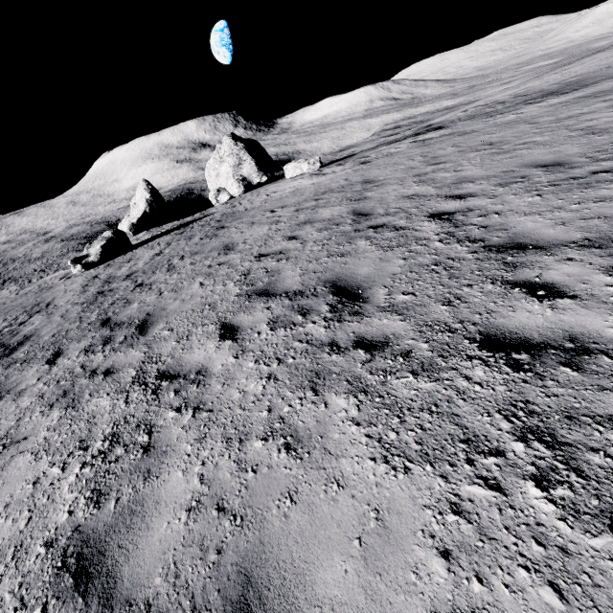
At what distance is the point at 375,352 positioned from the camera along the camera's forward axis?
3402 millimetres

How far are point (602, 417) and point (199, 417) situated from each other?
11.5 feet

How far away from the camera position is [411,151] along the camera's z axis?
549 inches

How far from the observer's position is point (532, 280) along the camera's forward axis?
365cm

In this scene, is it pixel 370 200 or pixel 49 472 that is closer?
pixel 49 472

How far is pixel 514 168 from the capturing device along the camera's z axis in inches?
286

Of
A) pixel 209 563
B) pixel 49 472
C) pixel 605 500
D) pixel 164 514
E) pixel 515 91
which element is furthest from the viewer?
pixel 515 91

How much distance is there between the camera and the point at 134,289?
877cm

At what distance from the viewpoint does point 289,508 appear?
226 cm

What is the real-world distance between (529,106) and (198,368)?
1805 cm

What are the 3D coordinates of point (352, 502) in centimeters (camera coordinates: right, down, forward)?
(33, 139, 217)

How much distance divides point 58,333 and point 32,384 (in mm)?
2385

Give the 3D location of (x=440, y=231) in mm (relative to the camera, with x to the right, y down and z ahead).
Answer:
(2452, -1380, 5625)

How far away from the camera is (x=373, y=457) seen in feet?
7.89

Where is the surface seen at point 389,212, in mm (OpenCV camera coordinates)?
(2021, -2301, 7477)

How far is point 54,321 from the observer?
8562 mm

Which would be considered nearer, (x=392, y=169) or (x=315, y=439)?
(x=315, y=439)

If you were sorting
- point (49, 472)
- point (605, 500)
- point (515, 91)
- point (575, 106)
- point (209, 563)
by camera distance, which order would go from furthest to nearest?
point (515, 91) > point (575, 106) > point (49, 472) > point (209, 563) > point (605, 500)

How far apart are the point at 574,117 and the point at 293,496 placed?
44.0ft

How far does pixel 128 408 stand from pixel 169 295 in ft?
12.8

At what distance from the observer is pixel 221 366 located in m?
4.06

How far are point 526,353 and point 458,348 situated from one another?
1.84 ft

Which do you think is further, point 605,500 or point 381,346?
point 381,346
